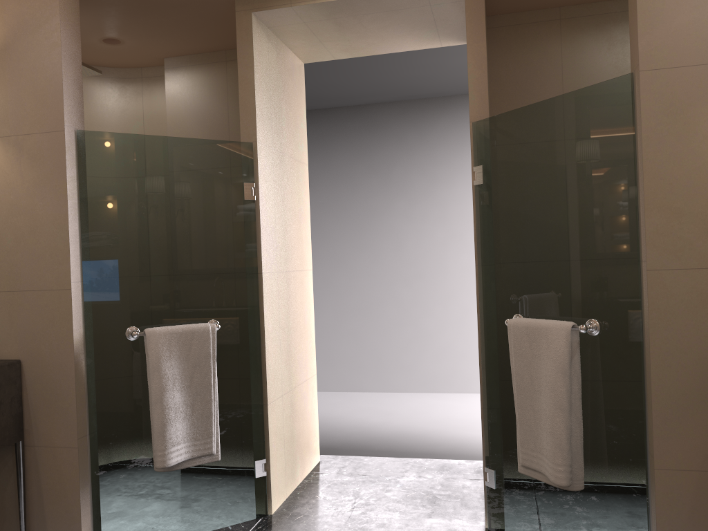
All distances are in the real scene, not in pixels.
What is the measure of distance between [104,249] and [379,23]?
12.4 ft

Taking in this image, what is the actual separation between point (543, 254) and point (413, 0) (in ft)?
10.6

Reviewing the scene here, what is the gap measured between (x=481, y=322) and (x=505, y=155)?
1.65 meters

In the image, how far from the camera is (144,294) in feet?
19.3

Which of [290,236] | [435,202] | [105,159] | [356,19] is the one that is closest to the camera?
[356,19]

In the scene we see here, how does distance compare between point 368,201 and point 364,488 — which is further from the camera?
point 368,201

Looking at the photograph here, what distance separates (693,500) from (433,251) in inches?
145

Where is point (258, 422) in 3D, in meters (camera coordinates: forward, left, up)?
(5.69, 0.89, -1.46)

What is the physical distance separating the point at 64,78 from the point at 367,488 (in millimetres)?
2422

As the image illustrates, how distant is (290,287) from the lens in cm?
333

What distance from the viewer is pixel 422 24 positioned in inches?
125

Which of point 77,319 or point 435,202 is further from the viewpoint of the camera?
point 435,202

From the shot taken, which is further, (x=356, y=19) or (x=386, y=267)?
(x=386, y=267)

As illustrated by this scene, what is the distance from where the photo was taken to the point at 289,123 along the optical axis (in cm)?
341

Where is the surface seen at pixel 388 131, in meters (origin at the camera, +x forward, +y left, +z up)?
(5.58, -0.31, 1.22)

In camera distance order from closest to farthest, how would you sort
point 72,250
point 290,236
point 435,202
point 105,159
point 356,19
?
point 72,250
point 356,19
point 290,236
point 435,202
point 105,159

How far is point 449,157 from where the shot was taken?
546cm

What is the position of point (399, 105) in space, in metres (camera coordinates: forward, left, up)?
(5.55, -0.42, 1.45)

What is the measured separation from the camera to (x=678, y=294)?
1949 mm

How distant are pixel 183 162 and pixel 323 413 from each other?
2.98 metres

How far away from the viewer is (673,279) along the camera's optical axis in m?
1.95

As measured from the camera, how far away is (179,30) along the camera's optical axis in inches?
131

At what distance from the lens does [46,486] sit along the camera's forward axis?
251 centimetres
